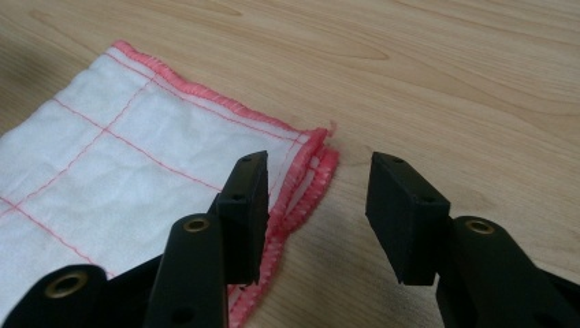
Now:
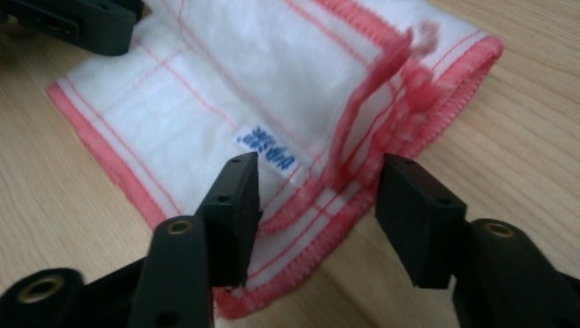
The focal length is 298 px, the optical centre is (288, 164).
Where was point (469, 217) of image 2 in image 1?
on the gripper
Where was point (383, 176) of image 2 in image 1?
on the gripper
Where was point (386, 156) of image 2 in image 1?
on the gripper
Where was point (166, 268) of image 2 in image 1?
on the gripper
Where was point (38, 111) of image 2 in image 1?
out of view
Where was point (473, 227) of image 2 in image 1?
on the gripper
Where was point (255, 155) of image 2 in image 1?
on the gripper
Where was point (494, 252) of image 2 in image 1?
on the gripper
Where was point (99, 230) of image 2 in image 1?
out of view
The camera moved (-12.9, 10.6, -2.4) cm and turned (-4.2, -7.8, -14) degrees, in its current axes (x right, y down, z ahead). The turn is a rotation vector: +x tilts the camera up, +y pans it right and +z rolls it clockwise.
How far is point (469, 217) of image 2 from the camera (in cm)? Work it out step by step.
Match in image 1: it moves with the camera, so can't triangulate
Depth by eye ≈ 10.7 cm
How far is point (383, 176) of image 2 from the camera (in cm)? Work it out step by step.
Match in image 1: it moves with the camera, so can't triangulate
Depth by eye ≈ 9.0 cm
